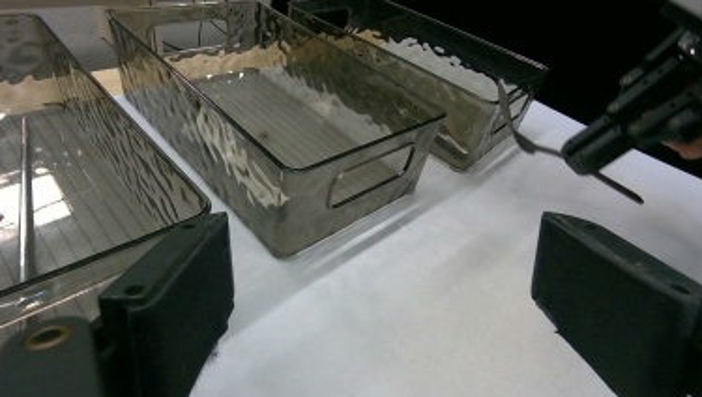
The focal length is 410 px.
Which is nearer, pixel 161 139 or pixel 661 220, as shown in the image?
pixel 161 139

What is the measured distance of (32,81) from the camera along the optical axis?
0.331 m

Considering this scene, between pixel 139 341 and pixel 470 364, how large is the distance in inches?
8.55

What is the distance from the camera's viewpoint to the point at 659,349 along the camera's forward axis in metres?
0.065

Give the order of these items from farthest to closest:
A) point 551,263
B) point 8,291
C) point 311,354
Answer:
1. point 311,354
2. point 8,291
3. point 551,263

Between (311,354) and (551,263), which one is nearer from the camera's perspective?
(551,263)

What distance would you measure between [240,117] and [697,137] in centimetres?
35.5

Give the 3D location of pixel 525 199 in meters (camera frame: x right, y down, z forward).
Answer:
(0.164, 0.001, 0.380)

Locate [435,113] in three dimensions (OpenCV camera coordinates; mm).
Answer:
(66, -67, 319)

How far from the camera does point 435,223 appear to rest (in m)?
0.330

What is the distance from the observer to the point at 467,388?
227 mm

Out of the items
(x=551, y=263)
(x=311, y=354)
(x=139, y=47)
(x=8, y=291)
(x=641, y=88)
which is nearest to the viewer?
(x=551, y=263)

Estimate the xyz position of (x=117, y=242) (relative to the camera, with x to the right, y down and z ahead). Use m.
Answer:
(-0.148, 0.028, 0.255)

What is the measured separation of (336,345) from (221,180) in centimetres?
14.0

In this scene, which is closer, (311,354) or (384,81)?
(311,354)

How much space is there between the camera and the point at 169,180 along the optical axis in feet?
0.716

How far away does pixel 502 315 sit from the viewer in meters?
0.271

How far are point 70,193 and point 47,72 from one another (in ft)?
0.412

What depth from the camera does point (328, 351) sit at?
0.229 metres

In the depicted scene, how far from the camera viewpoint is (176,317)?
7.2 cm

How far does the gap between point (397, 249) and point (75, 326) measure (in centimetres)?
25.1

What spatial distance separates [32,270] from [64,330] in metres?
0.218

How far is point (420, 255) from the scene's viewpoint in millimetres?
300
